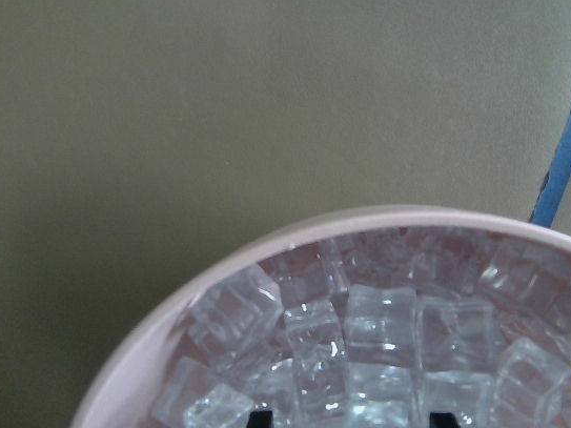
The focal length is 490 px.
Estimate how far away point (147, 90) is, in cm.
21.1
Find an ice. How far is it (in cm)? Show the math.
Pixel: (379, 317)
Edge pixels: (377, 362), (382, 289)
Size in the image = sqrt((382 - 377)^2 + (362 - 289)^2) = 73 px
Actual size: about 2.5 cm
Depth = focal length * actual size / size in the image = 490 * 2.5 / 73 = 16.8 cm
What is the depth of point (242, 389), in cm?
17.6
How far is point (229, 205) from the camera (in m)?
0.220
